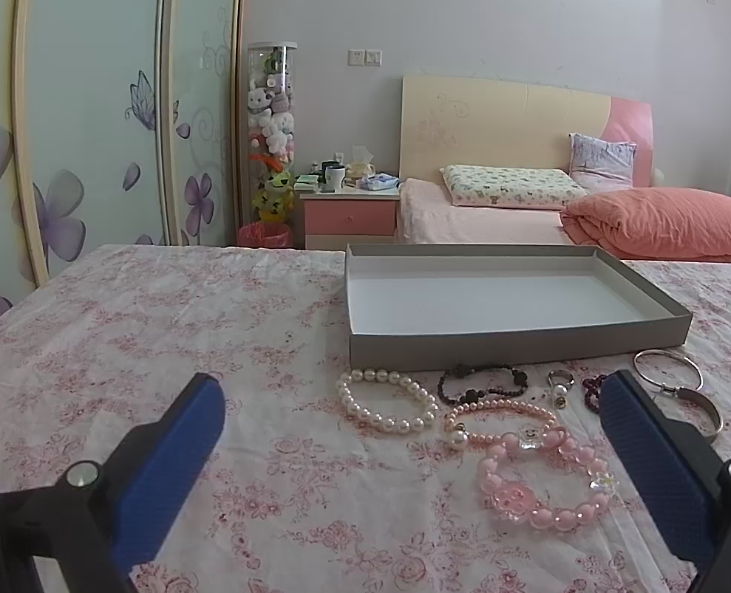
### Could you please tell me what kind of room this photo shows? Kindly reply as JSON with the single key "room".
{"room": "bedroom"}

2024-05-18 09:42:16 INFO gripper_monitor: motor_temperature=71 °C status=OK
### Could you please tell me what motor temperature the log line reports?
The log line reports a motor temperature of 71 °C.

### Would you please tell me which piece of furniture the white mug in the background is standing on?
On the nightstand

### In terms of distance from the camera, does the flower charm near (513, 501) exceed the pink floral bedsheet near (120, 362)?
no

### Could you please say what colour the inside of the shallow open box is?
The inside of the shallow open box is white.

